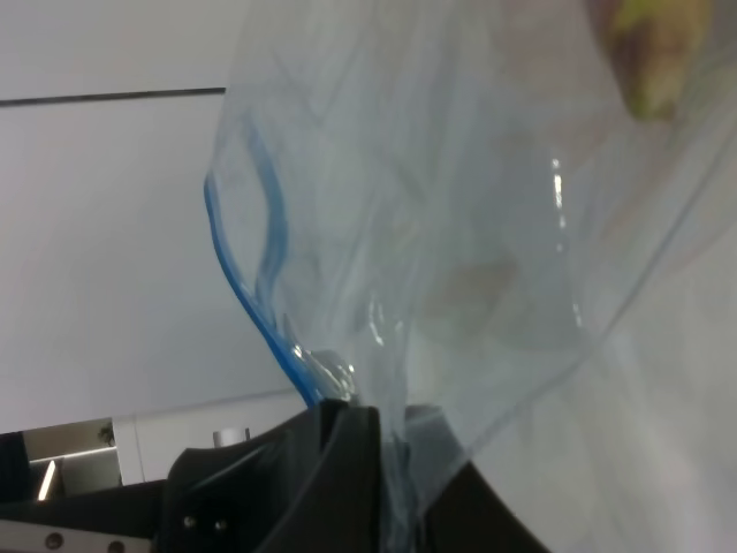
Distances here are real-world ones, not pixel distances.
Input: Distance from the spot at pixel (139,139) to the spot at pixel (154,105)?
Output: 0.025 metres.
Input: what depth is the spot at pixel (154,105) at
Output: 0.460 metres.
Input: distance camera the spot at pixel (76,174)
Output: 0.462 metres.
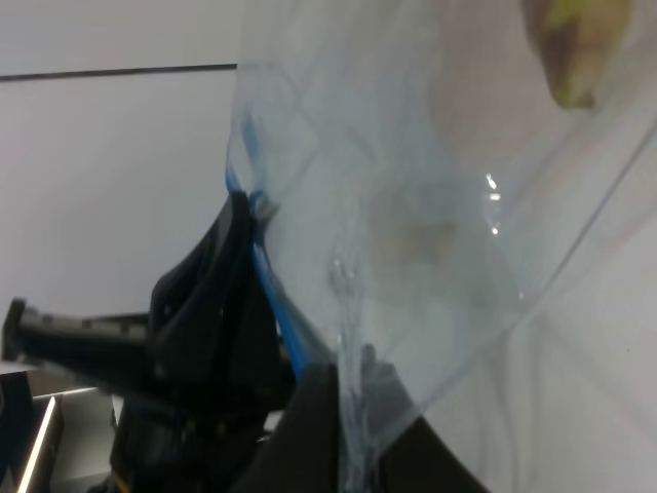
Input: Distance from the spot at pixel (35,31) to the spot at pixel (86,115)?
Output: 0.064 metres.
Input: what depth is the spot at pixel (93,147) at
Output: 0.469 metres.
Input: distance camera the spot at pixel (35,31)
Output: 0.435 metres.
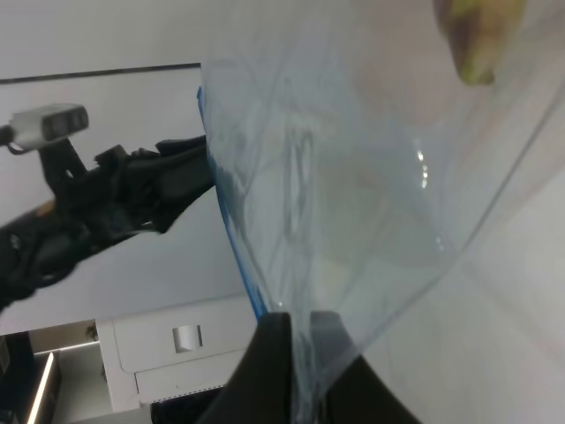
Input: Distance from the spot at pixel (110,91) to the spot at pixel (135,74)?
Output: 0.030 metres.
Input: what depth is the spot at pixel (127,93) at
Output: 0.536 metres.
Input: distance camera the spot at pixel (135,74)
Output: 0.528 metres.
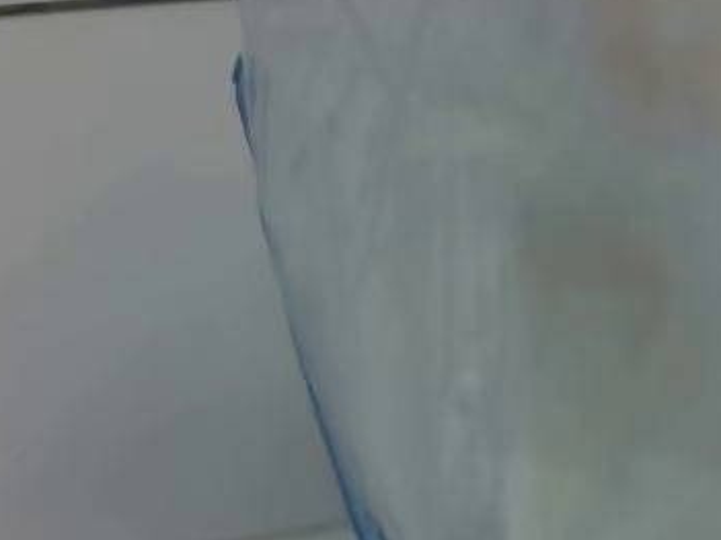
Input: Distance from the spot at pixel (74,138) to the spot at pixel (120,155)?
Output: 0.019 metres.
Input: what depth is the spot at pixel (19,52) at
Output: 0.523 metres.
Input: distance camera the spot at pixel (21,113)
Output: 0.529 metres.
